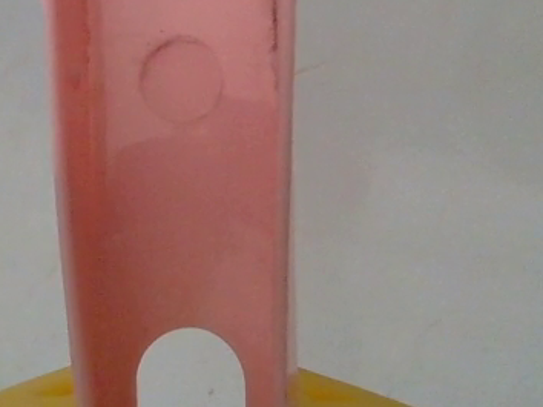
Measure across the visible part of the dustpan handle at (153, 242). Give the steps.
Physical size ≈ 2.5 cm
Edge pixels: (63, 243), (287, 242)
Size in the image = √((287 − 63)² + (243 − 242)²) = 224 px
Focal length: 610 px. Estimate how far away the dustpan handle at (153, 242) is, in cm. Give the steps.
Distance from the camera = focal length × physical size ÷ size in the image = 610 × 2.5 ÷ 224 = 6.8 cm
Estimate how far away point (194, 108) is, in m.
0.07
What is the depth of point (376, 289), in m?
0.32
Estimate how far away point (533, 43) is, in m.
0.32
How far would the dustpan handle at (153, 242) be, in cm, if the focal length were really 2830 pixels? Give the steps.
Distance from the camera = focal length × physical size ÷ size in the image = 2830 × 2.5 ÷ 224 = 31.6 cm
